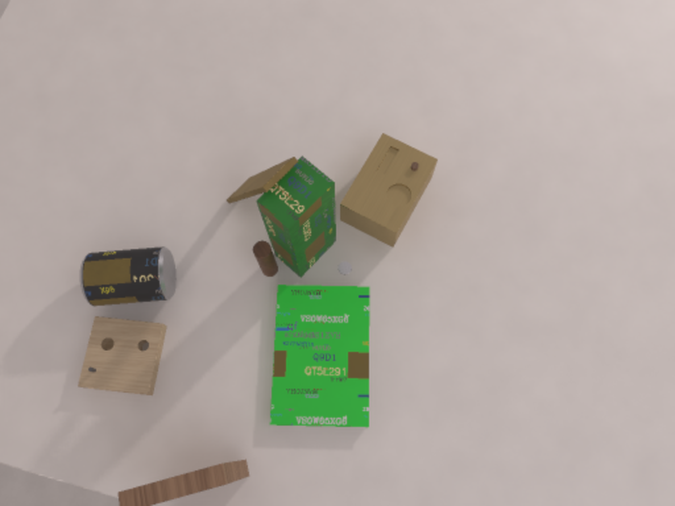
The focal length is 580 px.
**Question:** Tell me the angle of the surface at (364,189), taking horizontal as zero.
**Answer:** approx. 0 degrees

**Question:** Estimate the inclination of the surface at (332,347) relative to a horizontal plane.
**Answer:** approx. 0 degrees

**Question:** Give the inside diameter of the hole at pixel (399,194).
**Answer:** approx. 3.5 centimetres

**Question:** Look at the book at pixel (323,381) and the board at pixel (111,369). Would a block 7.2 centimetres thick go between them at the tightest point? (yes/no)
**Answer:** yes

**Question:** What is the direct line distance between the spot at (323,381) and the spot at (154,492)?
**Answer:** approx. 25.6 centimetres

